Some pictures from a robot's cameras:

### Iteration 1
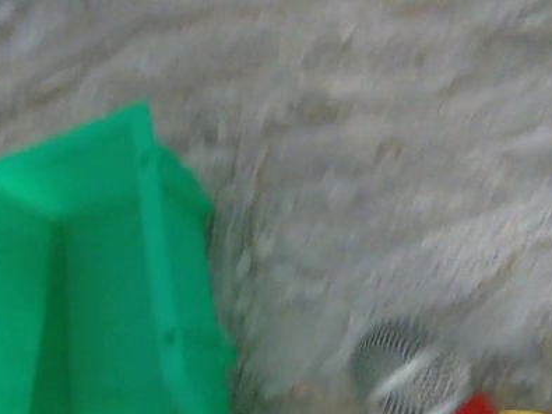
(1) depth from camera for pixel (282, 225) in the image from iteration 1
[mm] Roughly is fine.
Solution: 316 mm, roughly.

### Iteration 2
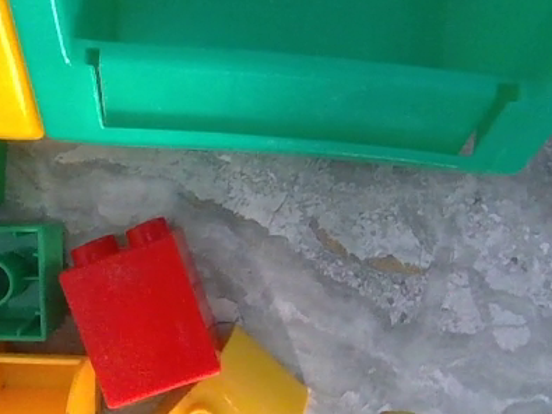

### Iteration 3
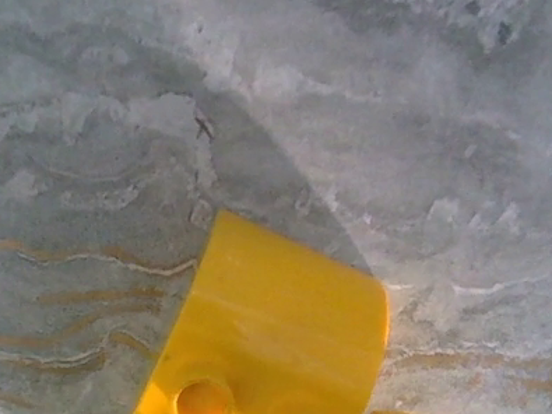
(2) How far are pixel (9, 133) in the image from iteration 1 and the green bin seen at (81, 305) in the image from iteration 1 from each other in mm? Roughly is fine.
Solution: Approximately 168 mm.

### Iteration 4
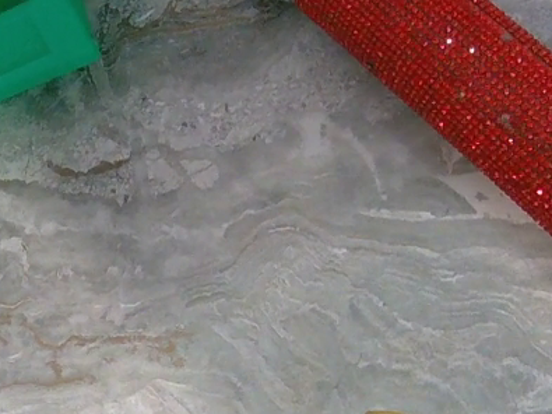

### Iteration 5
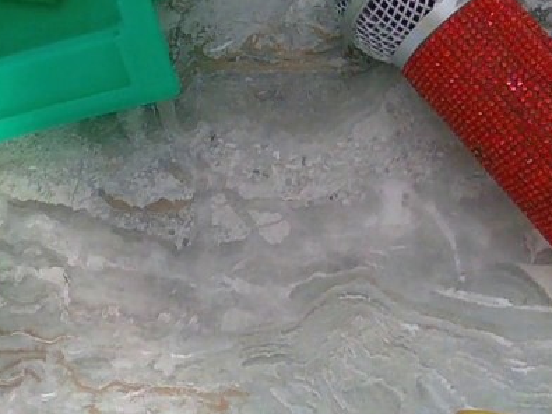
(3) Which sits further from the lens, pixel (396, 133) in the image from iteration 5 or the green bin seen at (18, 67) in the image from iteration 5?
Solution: Pixel (396, 133) in the image from iteration 5, by depth.
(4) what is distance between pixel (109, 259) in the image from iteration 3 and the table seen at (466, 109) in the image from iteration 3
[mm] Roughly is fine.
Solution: I'd say 67 mm.
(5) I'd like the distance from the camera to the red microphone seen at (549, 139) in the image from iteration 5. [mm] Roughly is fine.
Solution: The camera is 168 mm from the red microphone seen at (549, 139) in the image from iteration 5.
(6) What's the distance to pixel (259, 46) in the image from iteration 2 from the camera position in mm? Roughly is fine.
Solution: 164 mm or so.
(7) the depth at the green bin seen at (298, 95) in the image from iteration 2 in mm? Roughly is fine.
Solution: 128 mm, roughly.
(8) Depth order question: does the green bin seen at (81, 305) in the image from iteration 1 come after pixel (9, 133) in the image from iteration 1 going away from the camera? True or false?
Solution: False
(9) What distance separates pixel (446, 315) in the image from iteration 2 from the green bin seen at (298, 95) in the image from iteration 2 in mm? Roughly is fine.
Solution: Close to 92 mm.
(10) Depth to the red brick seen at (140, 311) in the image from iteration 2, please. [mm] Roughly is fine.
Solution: It's about 136 mm away.
